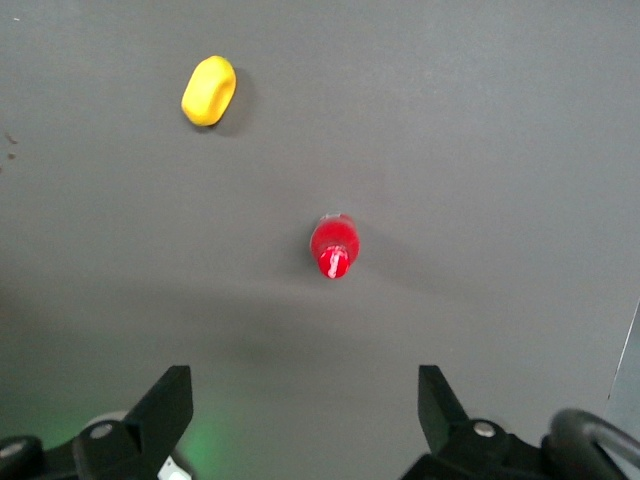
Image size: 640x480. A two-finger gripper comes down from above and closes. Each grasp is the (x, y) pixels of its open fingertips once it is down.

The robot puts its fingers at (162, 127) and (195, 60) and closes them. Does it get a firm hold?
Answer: No

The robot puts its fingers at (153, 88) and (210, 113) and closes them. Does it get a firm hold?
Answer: No

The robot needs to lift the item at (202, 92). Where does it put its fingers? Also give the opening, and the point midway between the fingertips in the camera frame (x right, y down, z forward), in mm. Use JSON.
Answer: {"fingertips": [[184, 75], [236, 116]], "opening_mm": 78, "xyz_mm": [-138, -175, 466]}

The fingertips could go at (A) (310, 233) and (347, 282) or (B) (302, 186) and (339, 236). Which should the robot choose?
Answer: A

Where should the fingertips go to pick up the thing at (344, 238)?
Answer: [[297, 268], [366, 236]]

